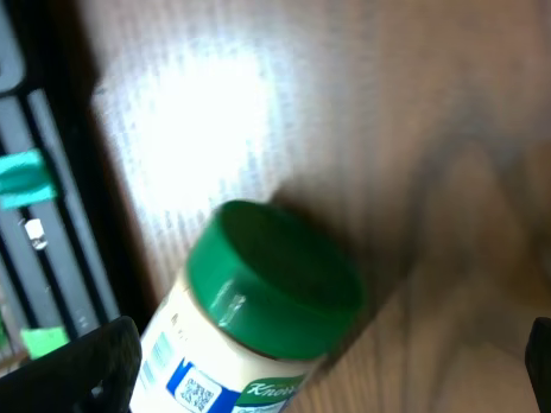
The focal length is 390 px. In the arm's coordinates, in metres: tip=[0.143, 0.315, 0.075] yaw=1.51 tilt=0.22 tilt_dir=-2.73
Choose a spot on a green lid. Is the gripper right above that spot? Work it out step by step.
Green lid: at (277, 286)
Spot straight below the gripper: (348, 244)
Gap right in the picture ≈ -0.018 m
Gap up in the picture ≈ 0.004 m
Picture right, in the arm's axes = (cos(yaw), sin(yaw)) = (cos(1.51), sin(1.51)) = (0.061, 0.998)
Picture up, in the arm's axes = (-sin(yaw), cos(yaw)) = (-0.998, 0.061)
Move = gap right * picture right + gap up * picture up = -0.018 * (0.061, 0.998) + 0.004 * (-0.998, 0.061) = (-0.005, -0.018) m
Goal = tip + move = (0.143, 0.315) + (-0.005, -0.018) = (0.138, 0.297) m
Distance to move = sqrt((-0.005)^2 + (-0.018)^2) = 0.019 m
Lined up (within 0.02 m)? 0.019 < 0.02, so yes
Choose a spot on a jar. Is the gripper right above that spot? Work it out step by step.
Jar: at (261, 306)
Spot straight below the gripper: (348, 244)
Gap right in the picture ≈ -0.022 m
Gap up in the picture ≈ -0.001 m
Picture right, in the arm's axes = (cos(yaw), sin(yaw)) = (cos(1.51), sin(1.51)) = (0.061, 0.998)
Picture up, in the arm's axes = (-sin(yaw), cos(yaw)) = (-0.998, 0.061)
Move = gap right * picture right + gap up * picture up = -0.022 * (0.061, 0.998) + (-0.001) * (-0.998, 0.061) = (0.000, -0.022) m
Goal = tip + move = (0.143, 0.315) + (0.000, -0.022) = (0.143, 0.293) m
Distance to move = sqrt(0.000^2 + (-0.022)^2) = 0.022 m
Lined up (within 0.02 m)? 0.022 >= 0.02, so no
